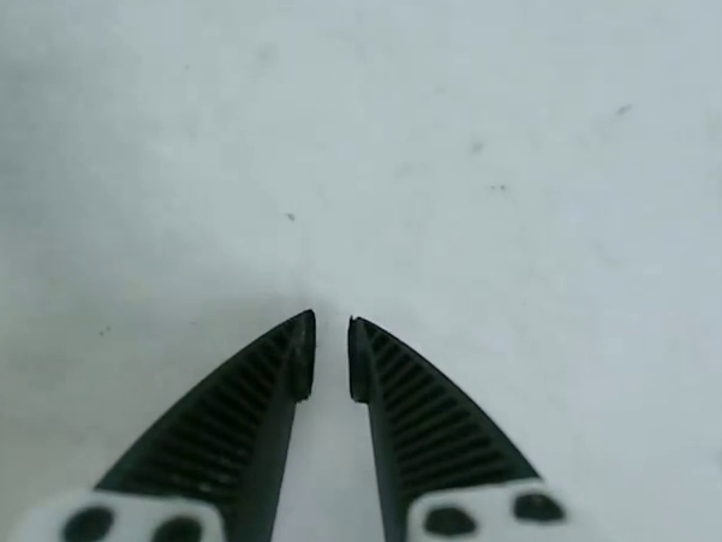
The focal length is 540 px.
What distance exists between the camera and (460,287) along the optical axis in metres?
0.14

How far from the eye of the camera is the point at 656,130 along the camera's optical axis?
0.14m

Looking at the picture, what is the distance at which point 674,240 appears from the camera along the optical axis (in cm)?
13.9

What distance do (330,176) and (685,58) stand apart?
3.58 inches

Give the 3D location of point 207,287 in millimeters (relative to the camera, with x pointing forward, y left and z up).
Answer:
(143, 40, -4)

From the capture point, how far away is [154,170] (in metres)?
0.14

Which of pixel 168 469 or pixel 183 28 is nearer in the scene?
pixel 168 469

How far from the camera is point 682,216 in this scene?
0.453 feet

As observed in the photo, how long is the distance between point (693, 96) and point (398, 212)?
0.08 metres

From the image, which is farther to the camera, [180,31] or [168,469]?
[180,31]

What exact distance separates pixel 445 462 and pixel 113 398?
99mm

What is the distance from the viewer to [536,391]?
14.6 cm

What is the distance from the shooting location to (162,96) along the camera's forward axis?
0.14 metres

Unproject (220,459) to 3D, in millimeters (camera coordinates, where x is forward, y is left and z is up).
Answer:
(90, 23, -31)

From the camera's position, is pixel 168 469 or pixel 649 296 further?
pixel 649 296

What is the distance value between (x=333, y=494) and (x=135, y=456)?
0.08m

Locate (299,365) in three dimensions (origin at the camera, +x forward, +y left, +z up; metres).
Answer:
(0.121, 0.014, -0.021)

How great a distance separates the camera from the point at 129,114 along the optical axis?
136mm

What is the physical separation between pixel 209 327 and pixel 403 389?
0.204ft

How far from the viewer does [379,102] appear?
0.443 ft

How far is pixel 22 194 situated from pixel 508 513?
0.14 metres
